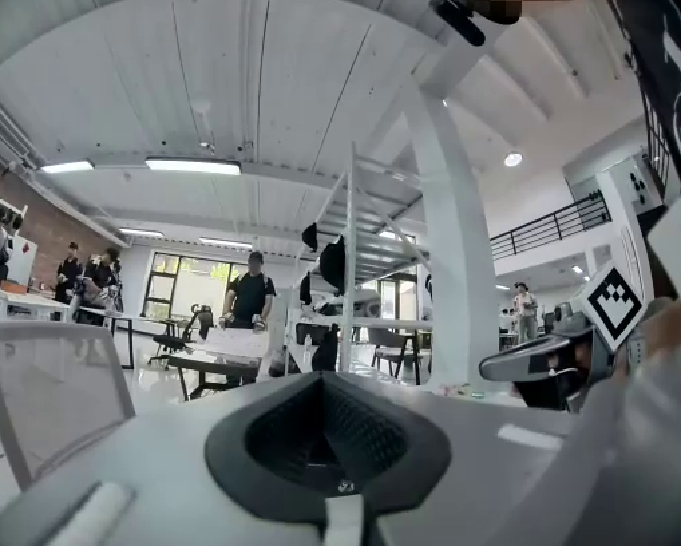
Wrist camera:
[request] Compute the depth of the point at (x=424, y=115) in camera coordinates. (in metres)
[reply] 1.11m
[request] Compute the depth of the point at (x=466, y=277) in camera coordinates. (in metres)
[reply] 0.80m
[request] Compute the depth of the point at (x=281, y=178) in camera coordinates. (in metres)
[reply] 2.41m
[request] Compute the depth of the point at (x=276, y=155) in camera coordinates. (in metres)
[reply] 2.26m
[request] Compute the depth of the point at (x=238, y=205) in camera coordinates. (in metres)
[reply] 3.35m
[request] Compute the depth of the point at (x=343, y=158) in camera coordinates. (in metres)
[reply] 2.34m
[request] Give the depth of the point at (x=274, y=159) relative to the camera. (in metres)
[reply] 2.33m
